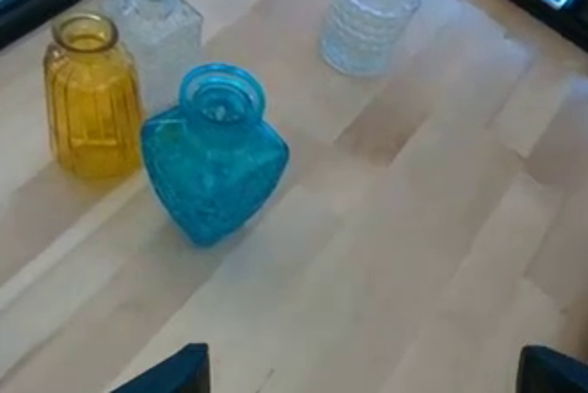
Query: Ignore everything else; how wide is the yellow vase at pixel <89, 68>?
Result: Just about 54 mm.
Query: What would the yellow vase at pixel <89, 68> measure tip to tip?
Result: Estimated 110 mm.
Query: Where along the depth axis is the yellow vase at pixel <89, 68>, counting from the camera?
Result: 339 mm.
